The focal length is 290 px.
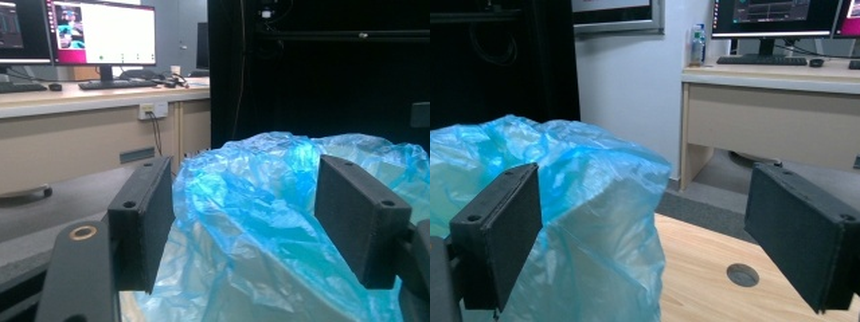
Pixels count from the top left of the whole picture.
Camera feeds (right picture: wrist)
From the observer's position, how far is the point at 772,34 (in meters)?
1.62

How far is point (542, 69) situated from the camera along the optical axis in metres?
1.52

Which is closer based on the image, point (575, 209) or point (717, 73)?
point (575, 209)

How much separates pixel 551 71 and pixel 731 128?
1.02 metres

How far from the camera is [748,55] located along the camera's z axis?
1.74m

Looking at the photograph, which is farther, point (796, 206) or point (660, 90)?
point (660, 90)

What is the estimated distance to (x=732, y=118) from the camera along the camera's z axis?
1.52 meters

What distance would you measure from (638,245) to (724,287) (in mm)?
340

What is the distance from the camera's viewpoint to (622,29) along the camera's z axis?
154.9 cm

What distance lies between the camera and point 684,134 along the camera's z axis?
1677 mm

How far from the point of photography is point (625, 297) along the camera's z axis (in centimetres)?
15.6

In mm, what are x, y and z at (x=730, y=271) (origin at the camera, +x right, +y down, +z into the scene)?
(139, 183, 494)

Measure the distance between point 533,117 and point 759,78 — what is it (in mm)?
1235

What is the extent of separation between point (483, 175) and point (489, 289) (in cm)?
17.7

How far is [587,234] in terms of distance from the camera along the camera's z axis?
0.488 ft

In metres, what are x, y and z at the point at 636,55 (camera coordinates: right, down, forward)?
(-0.051, -0.578, 1.600)

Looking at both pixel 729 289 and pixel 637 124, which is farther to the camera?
pixel 637 124
